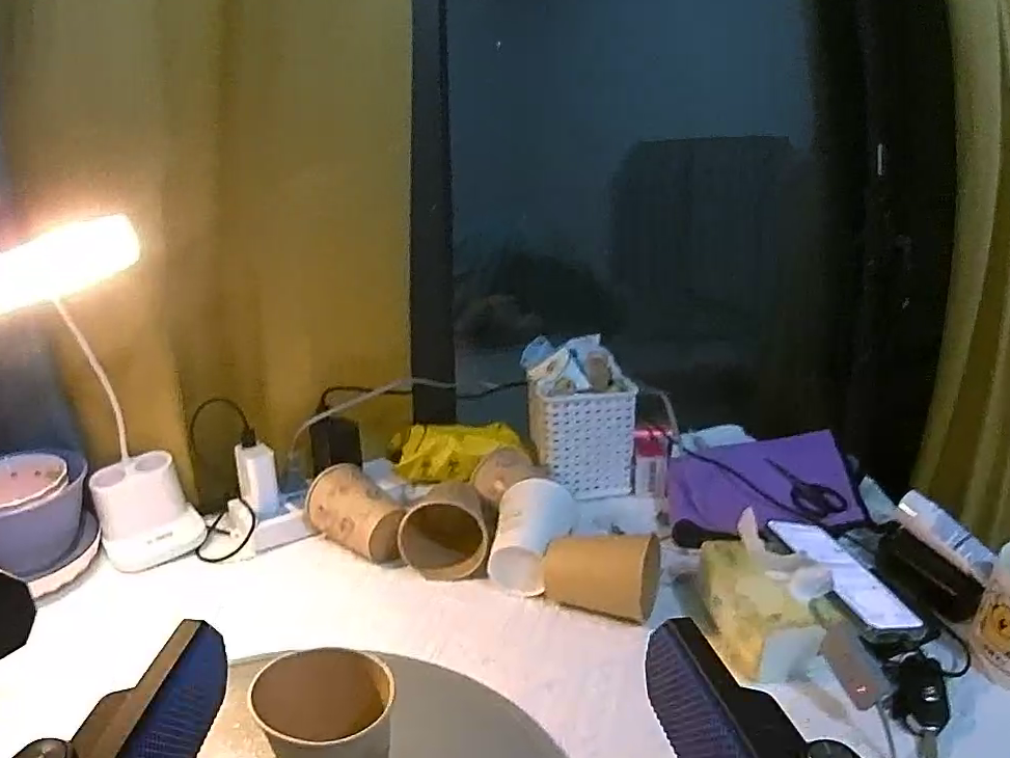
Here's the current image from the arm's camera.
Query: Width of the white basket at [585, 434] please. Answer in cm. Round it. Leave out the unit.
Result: 10
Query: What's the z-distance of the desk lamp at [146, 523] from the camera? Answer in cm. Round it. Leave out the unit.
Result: 58
